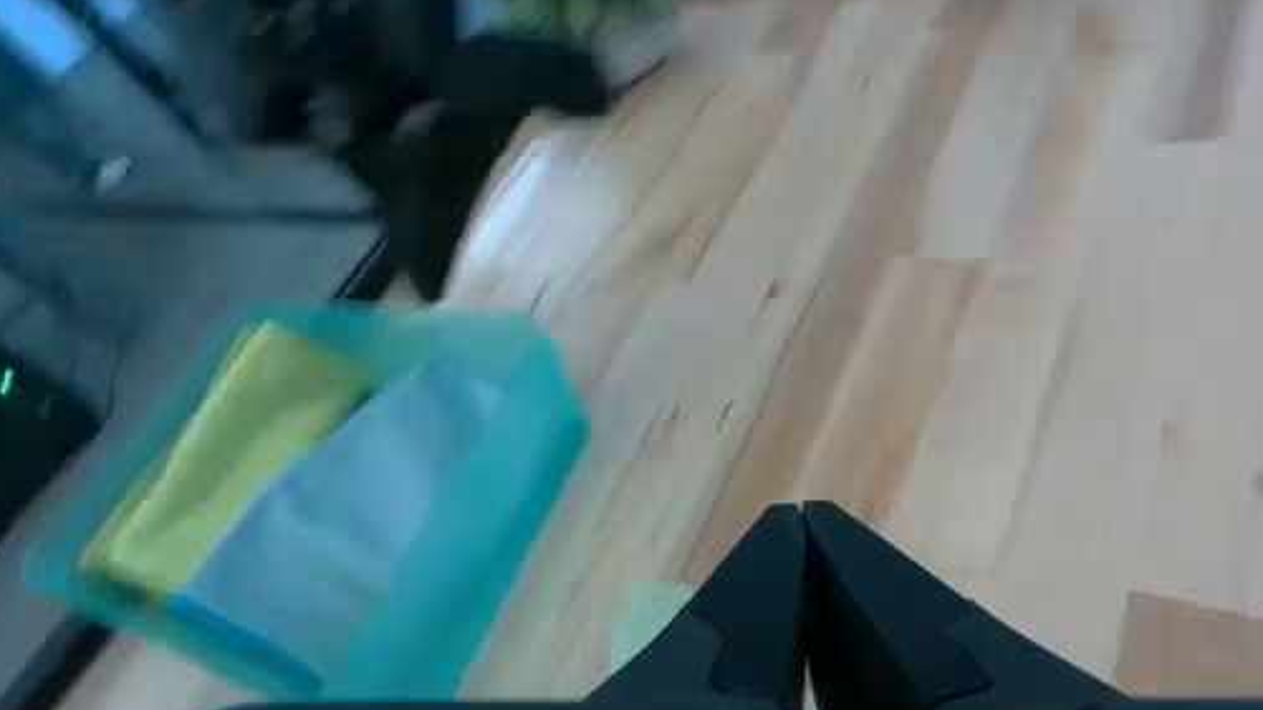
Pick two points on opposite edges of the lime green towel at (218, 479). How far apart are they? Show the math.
Physical size ≈ 15.3 cm
Endpoints: (139, 590), (316, 344)
Size in pixels = √((316 - 139)² + (590 - 344)²) = 303 px
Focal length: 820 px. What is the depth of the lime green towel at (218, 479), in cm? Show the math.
Distance = focal length × physical size / size in pixels = 820 × 15.3 / 303 = 41.4 cm
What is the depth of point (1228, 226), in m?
0.34
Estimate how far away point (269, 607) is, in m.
0.34
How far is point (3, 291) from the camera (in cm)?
248.1
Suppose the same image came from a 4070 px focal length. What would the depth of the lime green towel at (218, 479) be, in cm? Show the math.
Distance = focal length × physical size / size in pixels = 4070 × 15.3 / 303 = 205.5 cm
